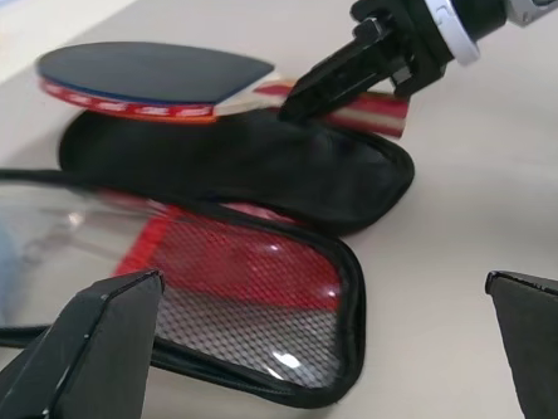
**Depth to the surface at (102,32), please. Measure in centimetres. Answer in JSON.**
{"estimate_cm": 60.3}

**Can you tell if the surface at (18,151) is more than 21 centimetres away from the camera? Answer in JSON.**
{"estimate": true}

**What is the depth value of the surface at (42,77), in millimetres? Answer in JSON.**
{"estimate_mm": 299}

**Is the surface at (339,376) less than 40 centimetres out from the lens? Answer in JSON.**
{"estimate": true}

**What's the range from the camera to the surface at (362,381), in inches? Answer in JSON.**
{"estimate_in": 8.4}

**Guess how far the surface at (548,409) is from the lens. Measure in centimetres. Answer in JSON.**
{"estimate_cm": 7.8}

